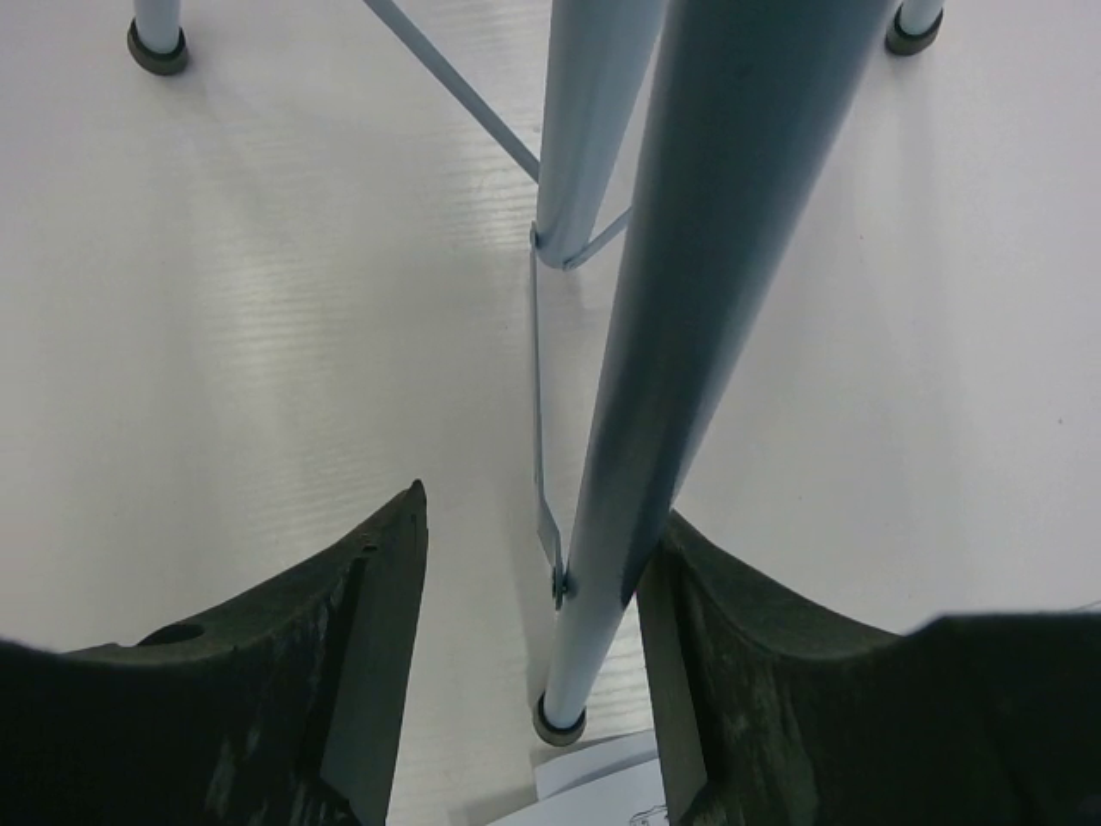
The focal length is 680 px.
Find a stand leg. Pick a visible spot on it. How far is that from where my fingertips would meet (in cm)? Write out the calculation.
Where the fingertips would meet: at (527, 506), depth: about 14.9 cm
Stand leg: at (159, 47), depth: about 26.0 cm
Ahead = object depth - fingertip depth = 26.0 - 14.9 = 11.1 cm
Right of the fingertips: about -14.8 cm
Down from the fingertips: about -16.4 cm
Total distance = sqrt(ahead^2 + right^2 + down^2) = sqrt(11.1^2 + (-14.8)^2 + (-16.4)^2) = 24.7 cm
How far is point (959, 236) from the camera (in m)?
0.282
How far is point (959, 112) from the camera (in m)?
0.284
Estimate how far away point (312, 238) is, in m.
0.267
